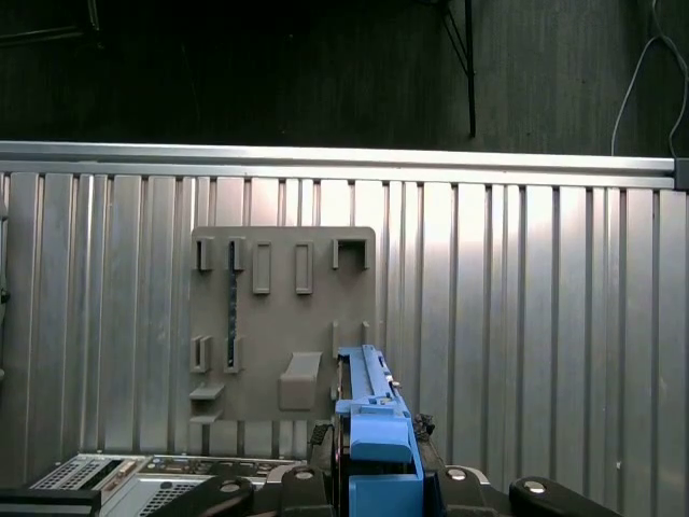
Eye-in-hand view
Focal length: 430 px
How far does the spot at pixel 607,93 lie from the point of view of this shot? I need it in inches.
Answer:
The depth is 51.9in.
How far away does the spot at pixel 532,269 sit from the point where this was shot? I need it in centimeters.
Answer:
I'd say 49.0cm.
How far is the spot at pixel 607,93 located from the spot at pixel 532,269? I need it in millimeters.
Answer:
1161mm or so.
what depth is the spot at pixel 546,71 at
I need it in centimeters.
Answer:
The depth is 131.6cm.
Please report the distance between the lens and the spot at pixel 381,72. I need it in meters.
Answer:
Roughly 1.312m.
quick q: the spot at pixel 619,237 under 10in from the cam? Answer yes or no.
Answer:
no
